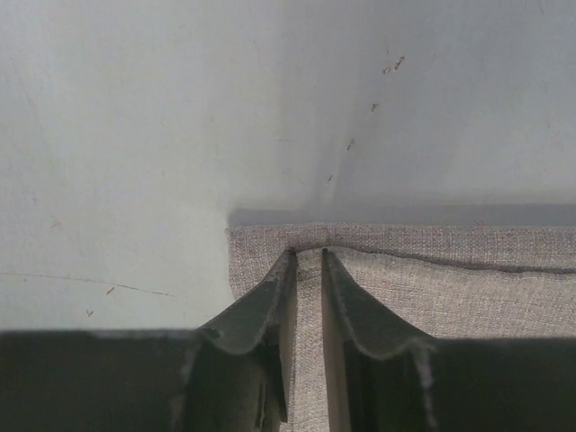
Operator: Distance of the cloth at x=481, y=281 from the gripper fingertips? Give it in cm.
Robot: 6.7 cm, roughly.
